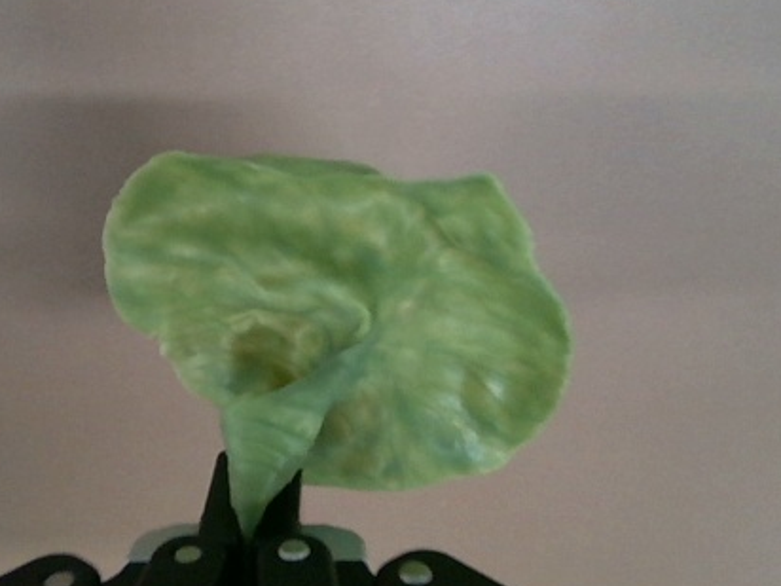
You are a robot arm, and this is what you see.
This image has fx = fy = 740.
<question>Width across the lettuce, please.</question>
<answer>Maybe 8.0 cm.</answer>
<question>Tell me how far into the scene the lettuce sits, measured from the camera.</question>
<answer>Approximately 14.4 cm.</answer>
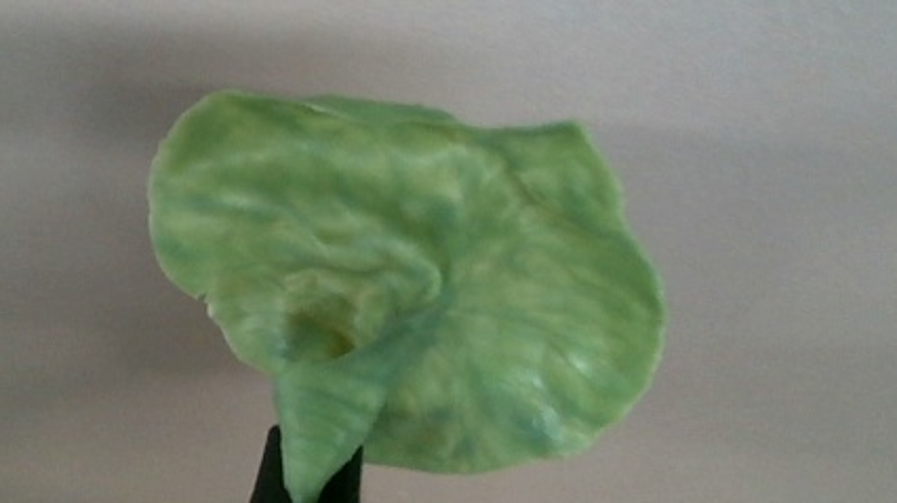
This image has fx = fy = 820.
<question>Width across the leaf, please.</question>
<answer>Maybe 8.2 cm.</answer>
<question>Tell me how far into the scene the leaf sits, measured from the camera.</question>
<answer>Approximately 14.9 cm.</answer>
